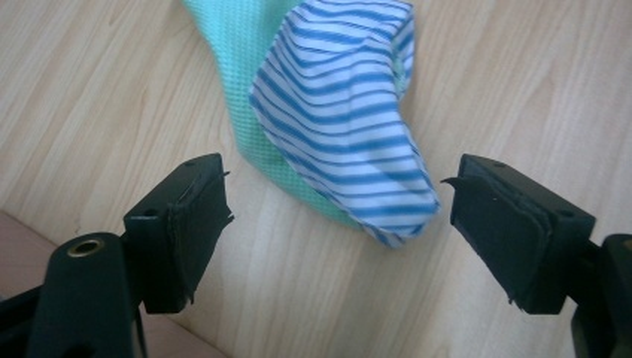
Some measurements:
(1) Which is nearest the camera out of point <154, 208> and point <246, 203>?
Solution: point <154, 208>
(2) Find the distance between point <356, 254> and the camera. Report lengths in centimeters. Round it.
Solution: 17
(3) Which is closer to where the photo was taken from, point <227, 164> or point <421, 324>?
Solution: point <421, 324>
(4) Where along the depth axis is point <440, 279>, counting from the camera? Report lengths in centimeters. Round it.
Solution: 16
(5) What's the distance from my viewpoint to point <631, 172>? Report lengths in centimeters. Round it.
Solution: 15
